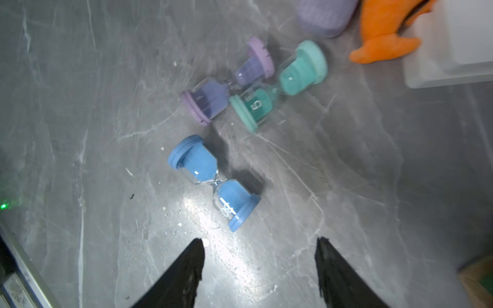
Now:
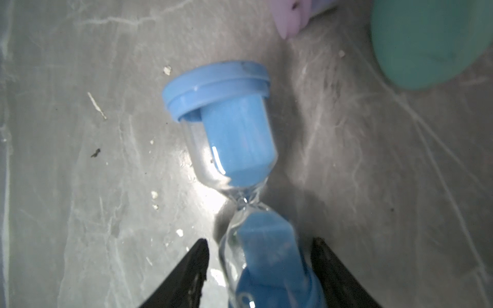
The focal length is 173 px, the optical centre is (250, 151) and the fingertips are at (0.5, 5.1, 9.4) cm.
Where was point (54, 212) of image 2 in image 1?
[110, 237]
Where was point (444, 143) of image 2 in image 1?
[280, 147]
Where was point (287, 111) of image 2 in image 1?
[217, 151]
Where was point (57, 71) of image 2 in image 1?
[109, 162]
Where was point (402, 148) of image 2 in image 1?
[265, 153]
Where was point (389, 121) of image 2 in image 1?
[257, 144]
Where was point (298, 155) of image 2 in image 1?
[226, 168]
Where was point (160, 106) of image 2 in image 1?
[162, 164]
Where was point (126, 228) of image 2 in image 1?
[151, 232]
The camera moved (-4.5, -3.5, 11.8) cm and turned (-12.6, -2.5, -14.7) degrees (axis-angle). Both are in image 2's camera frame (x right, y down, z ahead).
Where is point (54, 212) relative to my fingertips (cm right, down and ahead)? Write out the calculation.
Match in image 1: (110, 237)
Lens distortion: small
Without the rotation = (110, 237) rotated by (12.6, 2.5, 14.7) degrees = (118, 159)
Parallax in x = 118 - 54 = 64 px
Pixels from centre = 118 - 250 = -132 px
Depth = (focal length × move right - pixels from centre × move ahead) / parallax = (173 × (-4.5) - (-132) × 11.8) / 64 = (-778.5 - (-1557.6)) / 64 = 779.1 / 64 = 12.2 cm
Right of the camera ≈ -13.9 cm
Down from the camera ≈ 4.1 cm
From the fingertips = (right, down, depth) - fingertips = (-13.9, 4.1, 12.2) - (0.5, 5.1, 9.4) = (-14.4, -1.0, 2.8) cm
Between the fingers? no
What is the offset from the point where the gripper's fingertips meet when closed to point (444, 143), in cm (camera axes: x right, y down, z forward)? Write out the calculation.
Match in image 1: (280, 147)
Lens distortion: small
Without the rotation = (280, 147) rotated by (12.6, 2.5, 14.7) degrees = (294, 117)
Parallax in x = 294 - 444 = -150 px
Pixels from centre = 294 - 250 = 44 px
Depth = (focal length × move right - pixels from centre × move ahead) / parallax = (173 × (-4.5) - 44 × 11.8) / (-150) = (-778.5 - 519.2) / (-150) = -1297.7 / (-150) = 8.7 cm
Right of the camera = (x - centre x) × depth / focal length = (444 - 250) × 8.7 / 173 = 9.8 cm
Down from the camera = (y - centre y) × depth / focal length = (143 - 151) × 8.7 / 173 = -0.4 cm
From the fingertips = (right, down, depth) - fingertips = (9.8, -0.4, 8.7) - (0.5, 5.1, 9.4) = (9.3, -5.5, -0.7) cm
Between the fingers? no
